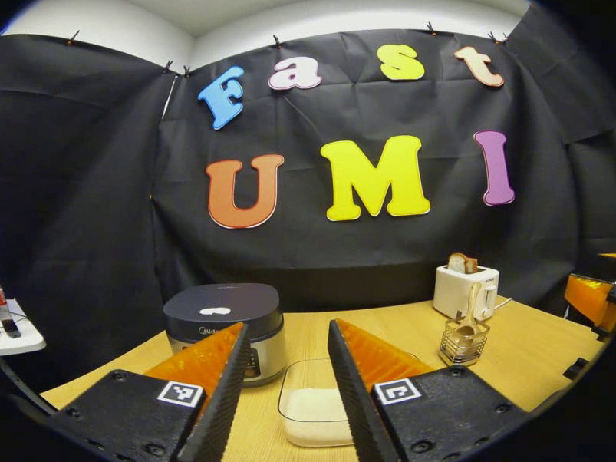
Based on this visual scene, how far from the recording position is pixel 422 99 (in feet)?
2.07

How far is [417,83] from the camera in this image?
2.056 feet

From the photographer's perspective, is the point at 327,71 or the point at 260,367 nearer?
the point at 260,367

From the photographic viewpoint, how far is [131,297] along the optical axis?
73.2 cm

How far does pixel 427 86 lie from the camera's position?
61.7 centimetres

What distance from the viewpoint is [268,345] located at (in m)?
0.33

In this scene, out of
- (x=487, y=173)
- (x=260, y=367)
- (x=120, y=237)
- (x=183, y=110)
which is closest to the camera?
(x=260, y=367)

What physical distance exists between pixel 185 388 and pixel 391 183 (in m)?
0.73

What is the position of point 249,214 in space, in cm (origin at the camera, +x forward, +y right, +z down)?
(79.6, -19.5, -6.2)

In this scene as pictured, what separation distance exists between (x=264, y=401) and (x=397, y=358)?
1.141ft

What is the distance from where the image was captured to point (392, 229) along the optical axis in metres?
0.70

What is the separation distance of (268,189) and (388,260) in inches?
18.35

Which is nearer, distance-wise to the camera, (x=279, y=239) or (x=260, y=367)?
(x=260, y=367)

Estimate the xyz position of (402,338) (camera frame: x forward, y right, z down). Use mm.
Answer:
(510, 234, 301)

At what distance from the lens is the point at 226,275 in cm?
81.6

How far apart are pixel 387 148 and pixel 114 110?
109.6 cm

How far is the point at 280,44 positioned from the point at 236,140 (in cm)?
57.7

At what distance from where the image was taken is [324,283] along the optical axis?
75.6 centimetres

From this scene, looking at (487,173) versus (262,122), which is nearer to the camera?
(487,173)

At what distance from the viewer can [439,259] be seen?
670mm

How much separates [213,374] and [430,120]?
84.5 centimetres

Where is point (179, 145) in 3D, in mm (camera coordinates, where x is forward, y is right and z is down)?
(869, -546, -410)

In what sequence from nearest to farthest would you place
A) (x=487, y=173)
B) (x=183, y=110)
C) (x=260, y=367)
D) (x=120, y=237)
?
1. (x=260, y=367)
2. (x=487, y=173)
3. (x=120, y=237)
4. (x=183, y=110)
